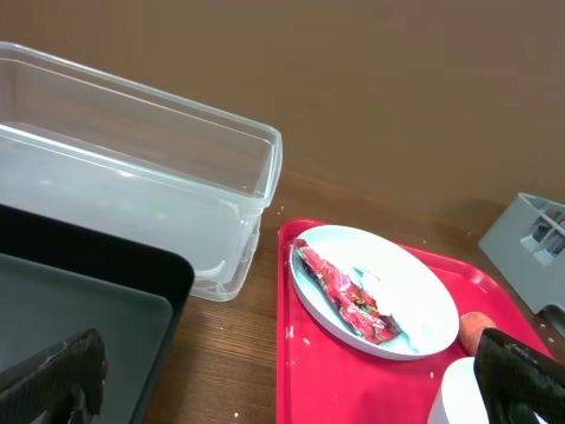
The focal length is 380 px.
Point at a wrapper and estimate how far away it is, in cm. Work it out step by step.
Position in the image: (346, 299)
Edges: (295, 241), (386, 341)
Apparent size = sqrt((386 - 295)^2 + (341 - 241)^2) = 135 px
Physical size: about 13.2 cm
Distance from the camera = focal length * physical size / apparent size = 380 * 13.2 / 135 = 37.2 cm
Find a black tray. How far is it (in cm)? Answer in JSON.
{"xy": [22, 307], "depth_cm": 26.4}
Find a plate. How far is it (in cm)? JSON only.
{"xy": [423, 289], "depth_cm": 43.1}
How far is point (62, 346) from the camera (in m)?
0.080
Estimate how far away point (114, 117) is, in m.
0.430
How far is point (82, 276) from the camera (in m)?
0.304
